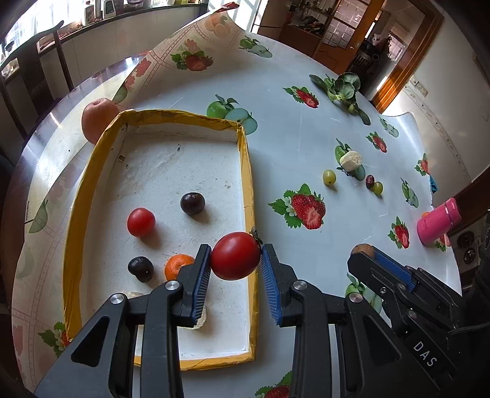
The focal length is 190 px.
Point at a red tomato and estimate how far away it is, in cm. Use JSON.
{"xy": [235, 256], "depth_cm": 10.9}
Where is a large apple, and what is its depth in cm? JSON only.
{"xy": [97, 115], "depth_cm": 19.8}
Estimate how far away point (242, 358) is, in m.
0.130
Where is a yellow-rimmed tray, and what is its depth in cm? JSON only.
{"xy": [150, 158], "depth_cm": 23.8}
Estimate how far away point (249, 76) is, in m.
0.333
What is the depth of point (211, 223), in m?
0.218
